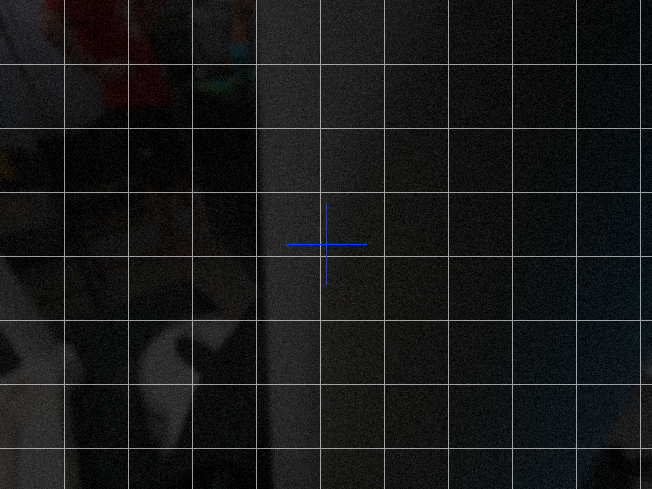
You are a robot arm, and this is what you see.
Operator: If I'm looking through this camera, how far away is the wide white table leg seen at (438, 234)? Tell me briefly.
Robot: That's 4.5cm.
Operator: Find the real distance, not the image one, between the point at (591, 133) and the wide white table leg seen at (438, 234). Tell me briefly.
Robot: Roughly 1.8cm in a straight line.
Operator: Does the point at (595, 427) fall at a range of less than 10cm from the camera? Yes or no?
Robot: yes
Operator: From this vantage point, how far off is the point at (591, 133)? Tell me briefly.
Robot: 4.0cm or so.
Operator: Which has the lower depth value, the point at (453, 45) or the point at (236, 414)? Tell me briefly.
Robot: The point at (453, 45), I think.
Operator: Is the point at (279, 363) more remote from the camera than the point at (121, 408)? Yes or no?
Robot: no
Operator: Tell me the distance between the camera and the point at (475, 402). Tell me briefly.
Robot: The camera is 5.5cm from the point at (475, 402).
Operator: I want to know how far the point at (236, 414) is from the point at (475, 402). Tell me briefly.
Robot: roughly 3.9cm
